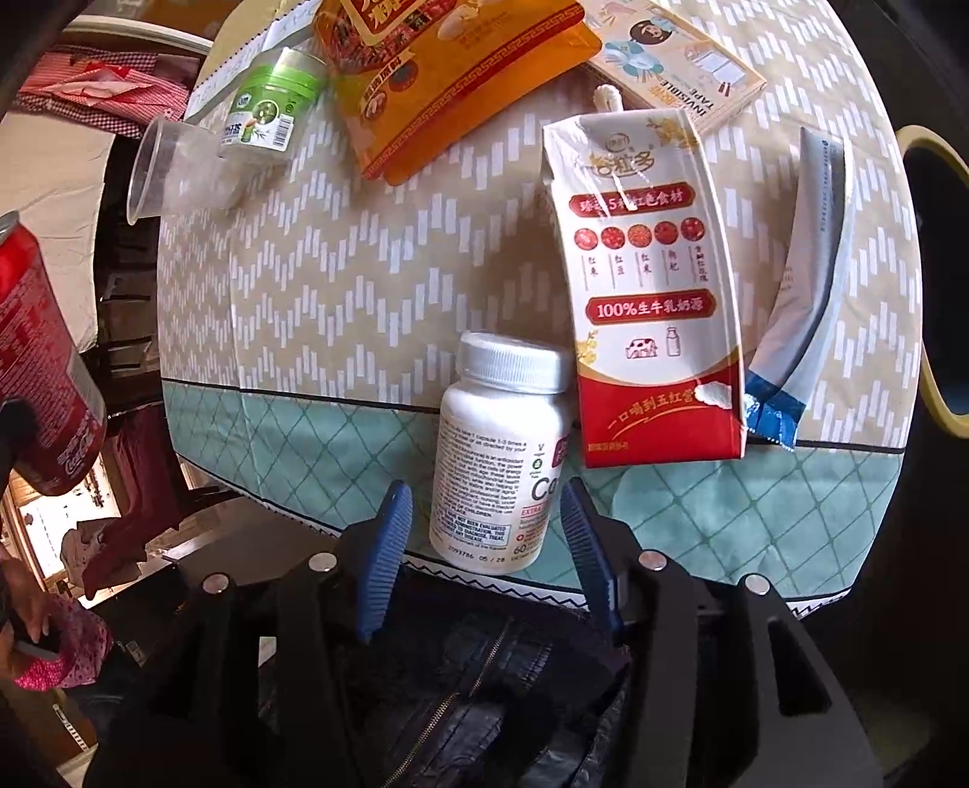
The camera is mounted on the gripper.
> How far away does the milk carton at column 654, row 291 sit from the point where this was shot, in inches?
3.6 inches
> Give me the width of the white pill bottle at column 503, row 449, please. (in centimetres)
4.1 centimetres
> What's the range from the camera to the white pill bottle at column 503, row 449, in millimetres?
108 millimetres
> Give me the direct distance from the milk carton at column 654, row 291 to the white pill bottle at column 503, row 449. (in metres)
0.063 metres
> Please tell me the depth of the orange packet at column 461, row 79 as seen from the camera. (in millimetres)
98 millimetres
